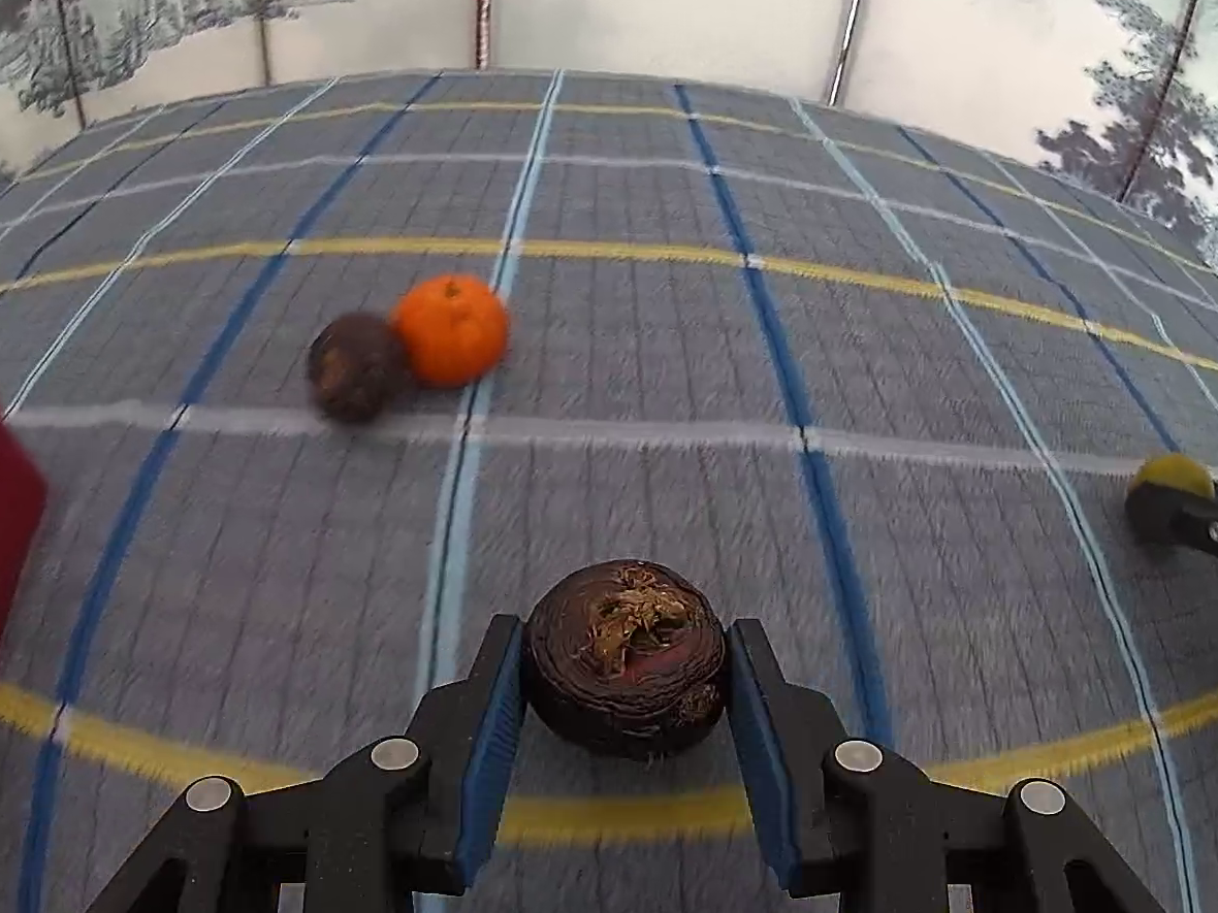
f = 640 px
[request] What's the minimum gripper opening that fits around the dark purple-brown fruit at <622, 661>? [mm] Number only.
[reply] 34
